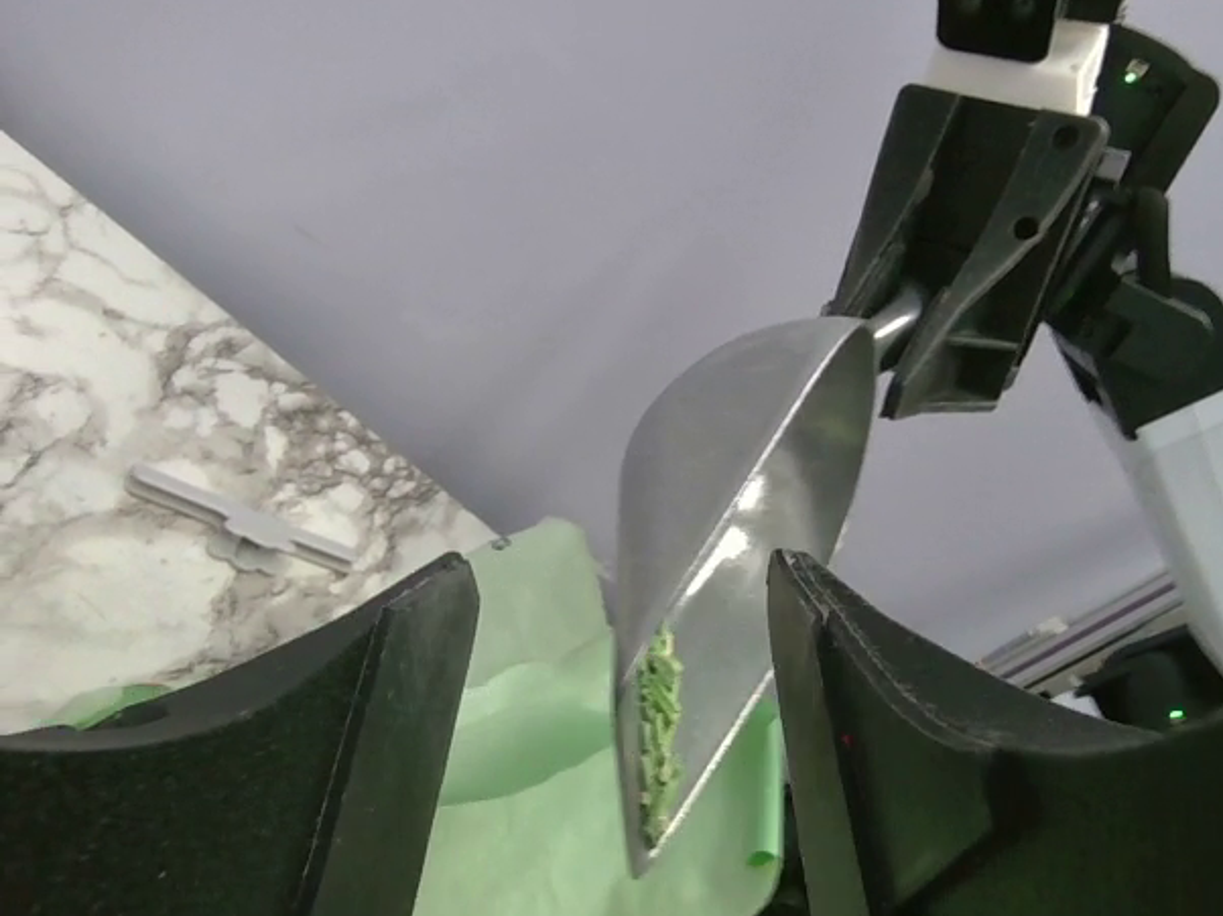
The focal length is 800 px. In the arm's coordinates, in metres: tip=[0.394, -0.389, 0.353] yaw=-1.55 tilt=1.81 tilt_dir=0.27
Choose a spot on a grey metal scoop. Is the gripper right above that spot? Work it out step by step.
Grey metal scoop: at (742, 464)
Where the gripper would land: (619, 568)
Gap right in the image ~ 0.004 m
Gap up in the image ~ 0.009 m
Image right, in the arm's axes = (cos(yaw), sin(yaw)) = (cos(-1.55), sin(-1.55)) = (0.021, -1.000)
Image up, in the arm's axes = (-sin(yaw), cos(yaw)) = (1.000, 0.021)
Move = gap right * image right + gap up * image up = 0.004 * (0.021, -1.000) + 0.009 * (1.000, 0.021) = (0.009, -0.004) m
Goal = tip + move = (0.394, -0.389) + (0.009, -0.004) = (0.403, -0.393) m
Distance to move = sqrt(0.009**2 + (-0.004)**2) = 0.010 m
Lined up (within 0.02 m)? 0.010 < 0.02, so yes
